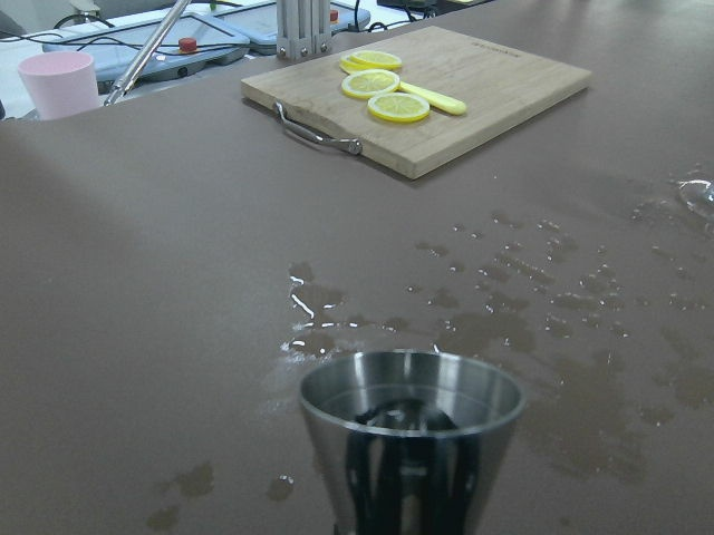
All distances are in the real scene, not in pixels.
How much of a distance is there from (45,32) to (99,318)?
39.12 inches

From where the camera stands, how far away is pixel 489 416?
229mm

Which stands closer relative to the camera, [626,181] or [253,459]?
[253,459]

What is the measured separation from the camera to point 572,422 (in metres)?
0.254

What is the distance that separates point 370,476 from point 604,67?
67.2 centimetres

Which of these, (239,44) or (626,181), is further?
(239,44)

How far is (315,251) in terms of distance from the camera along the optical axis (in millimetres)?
351

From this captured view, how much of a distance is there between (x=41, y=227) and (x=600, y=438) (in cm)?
37.0

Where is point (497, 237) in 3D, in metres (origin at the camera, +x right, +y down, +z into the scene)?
(0.100, -0.023, 0.371)

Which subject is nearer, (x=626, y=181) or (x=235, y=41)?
(x=626, y=181)

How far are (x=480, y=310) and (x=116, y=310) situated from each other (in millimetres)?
214

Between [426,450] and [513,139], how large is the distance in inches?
15.59

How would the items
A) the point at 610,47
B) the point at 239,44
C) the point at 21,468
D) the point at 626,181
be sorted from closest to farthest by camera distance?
1. the point at 21,468
2. the point at 626,181
3. the point at 610,47
4. the point at 239,44

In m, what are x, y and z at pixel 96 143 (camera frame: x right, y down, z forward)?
(-0.229, -0.112, 0.455)

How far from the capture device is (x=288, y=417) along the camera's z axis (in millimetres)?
251

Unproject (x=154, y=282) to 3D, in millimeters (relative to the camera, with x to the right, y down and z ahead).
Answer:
(-125, 7, 321)

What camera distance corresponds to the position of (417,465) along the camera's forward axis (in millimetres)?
166

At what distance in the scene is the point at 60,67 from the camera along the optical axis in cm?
55.0

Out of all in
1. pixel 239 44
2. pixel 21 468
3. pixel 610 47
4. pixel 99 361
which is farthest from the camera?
pixel 239 44

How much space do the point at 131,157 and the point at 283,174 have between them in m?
0.132

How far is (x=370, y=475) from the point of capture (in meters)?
0.169

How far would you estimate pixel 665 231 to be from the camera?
0.385 metres

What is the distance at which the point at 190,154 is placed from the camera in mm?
446
